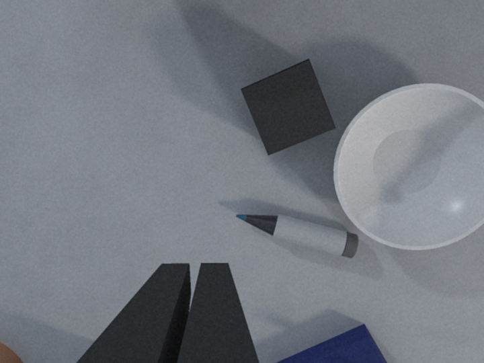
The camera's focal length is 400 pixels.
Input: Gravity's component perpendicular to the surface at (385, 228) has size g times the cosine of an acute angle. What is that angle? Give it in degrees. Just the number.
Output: 54
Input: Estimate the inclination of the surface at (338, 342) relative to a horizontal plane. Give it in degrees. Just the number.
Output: 90
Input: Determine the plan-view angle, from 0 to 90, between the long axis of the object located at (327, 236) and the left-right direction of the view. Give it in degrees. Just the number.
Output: 13
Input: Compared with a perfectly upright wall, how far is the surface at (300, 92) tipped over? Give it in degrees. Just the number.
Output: 90
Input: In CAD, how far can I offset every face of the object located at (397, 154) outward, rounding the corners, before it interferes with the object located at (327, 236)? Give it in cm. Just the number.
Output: 1.5
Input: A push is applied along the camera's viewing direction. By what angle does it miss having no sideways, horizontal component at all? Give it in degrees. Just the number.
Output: 14
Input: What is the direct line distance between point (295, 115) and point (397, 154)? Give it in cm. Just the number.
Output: 8.5
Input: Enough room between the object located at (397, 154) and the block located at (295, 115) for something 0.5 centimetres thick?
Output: Yes.
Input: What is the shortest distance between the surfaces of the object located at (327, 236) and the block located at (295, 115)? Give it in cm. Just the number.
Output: 4.7
